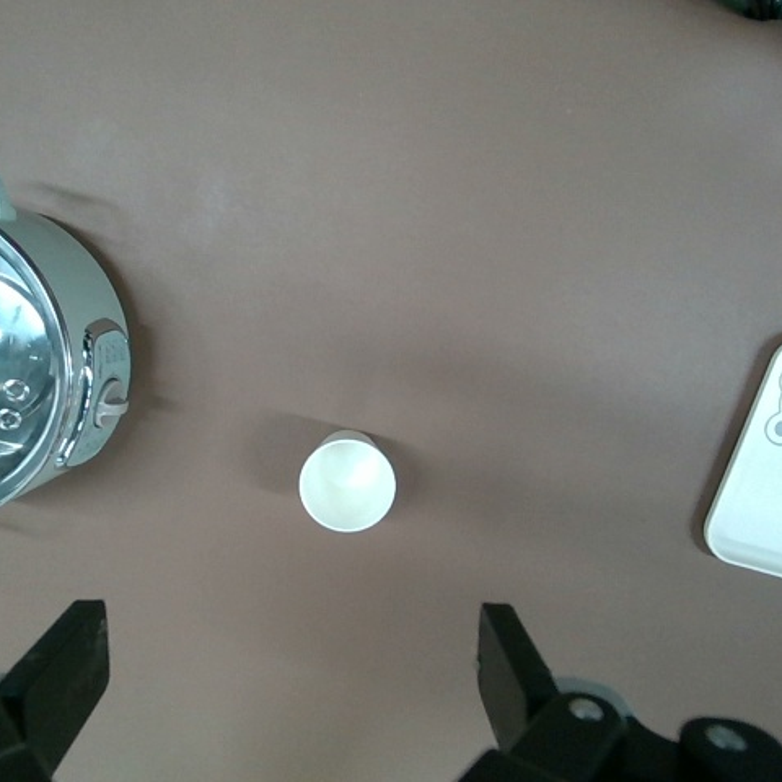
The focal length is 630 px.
the white cup at column 347, row 479 real width = 7.6 cm
